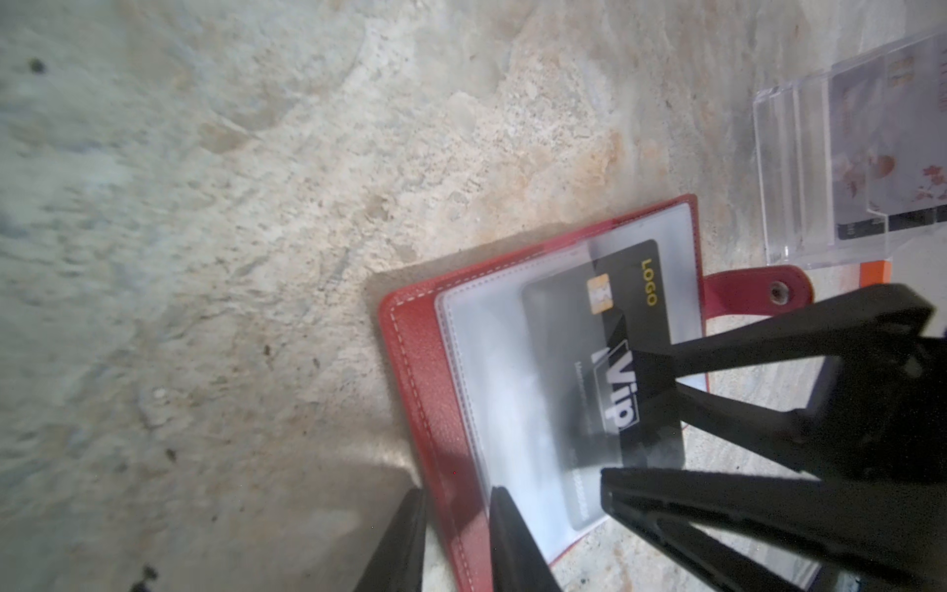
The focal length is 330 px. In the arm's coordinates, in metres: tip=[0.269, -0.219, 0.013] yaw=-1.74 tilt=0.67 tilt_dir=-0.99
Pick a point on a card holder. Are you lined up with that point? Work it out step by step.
Card holder: pixel (419, 369)
Where the gripper would land if it went straight down: (445, 497)
Gap right in the picture ~ -0.008 m
Gap up in the picture ~ 0.036 m
Picture right, in the arm's axes = (cos(yaw), sin(yaw)) = (cos(-1.74), sin(-1.74)) = (-0.168, -0.986)
Picture up, in the arm's axes = (-sin(yaw), cos(yaw)) = (0.986, -0.168)
Move = gap right * picture right + gap up * picture up = -0.008 * (-0.168, -0.986) + 0.036 * (0.986, -0.168) = (0.037, 0.002) m
New position = tip + move = (0.269, -0.219) + (0.037, 0.002) = (0.306, -0.217) m
Length of the move = sqrt(0.037**2 + 0.002**2) = 0.037 m
Lined up (within 0.02 m)? 0.037 >= 0.02, so no
